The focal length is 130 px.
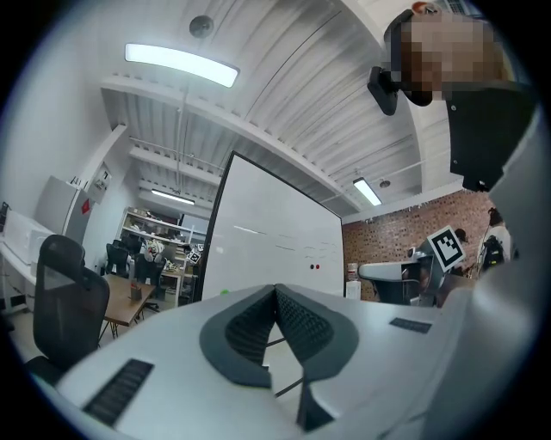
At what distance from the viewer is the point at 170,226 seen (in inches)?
130.08

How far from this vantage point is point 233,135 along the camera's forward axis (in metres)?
1.859

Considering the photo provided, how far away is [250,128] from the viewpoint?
1612mm

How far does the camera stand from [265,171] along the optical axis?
750 mm

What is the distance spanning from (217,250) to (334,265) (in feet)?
3.281

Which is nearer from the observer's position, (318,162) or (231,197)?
(231,197)

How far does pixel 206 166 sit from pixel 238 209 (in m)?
2.696

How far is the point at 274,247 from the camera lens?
25.95 inches

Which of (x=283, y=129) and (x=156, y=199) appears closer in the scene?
(x=283, y=129)

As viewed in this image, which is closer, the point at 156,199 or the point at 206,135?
the point at 206,135

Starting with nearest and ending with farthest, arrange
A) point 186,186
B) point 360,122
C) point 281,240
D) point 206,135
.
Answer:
point 281,240, point 360,122, point 206,135, point 186,186

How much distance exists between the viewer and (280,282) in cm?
62.8

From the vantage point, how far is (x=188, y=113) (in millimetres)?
1401

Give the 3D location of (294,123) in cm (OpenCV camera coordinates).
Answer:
(26.5, -139.3, 163.7)

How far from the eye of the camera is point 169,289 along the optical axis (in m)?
2.454

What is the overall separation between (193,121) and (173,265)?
3.142 metres

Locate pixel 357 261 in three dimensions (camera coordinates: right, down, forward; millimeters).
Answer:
(2333, 1244, 3298)

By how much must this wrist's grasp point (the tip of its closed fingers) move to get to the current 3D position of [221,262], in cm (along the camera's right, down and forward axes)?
(-22.0, 11.7, 35.8)

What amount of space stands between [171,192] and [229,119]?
3.636 metres

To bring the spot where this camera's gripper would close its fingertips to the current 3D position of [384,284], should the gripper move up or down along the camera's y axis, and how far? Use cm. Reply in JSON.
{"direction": "down", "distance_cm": 6.0}

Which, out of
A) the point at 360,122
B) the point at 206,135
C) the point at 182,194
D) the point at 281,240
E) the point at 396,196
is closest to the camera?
the point at 281,240

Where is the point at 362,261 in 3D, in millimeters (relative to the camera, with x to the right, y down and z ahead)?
(2422, 1226, 3213)

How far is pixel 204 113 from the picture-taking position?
49.74 inches

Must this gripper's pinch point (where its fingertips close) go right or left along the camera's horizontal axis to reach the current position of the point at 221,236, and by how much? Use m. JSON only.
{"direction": "left", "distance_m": 0.226}

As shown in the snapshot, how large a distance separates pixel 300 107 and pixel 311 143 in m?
0.652

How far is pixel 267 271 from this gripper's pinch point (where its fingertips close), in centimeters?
52.8

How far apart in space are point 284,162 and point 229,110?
1.344m
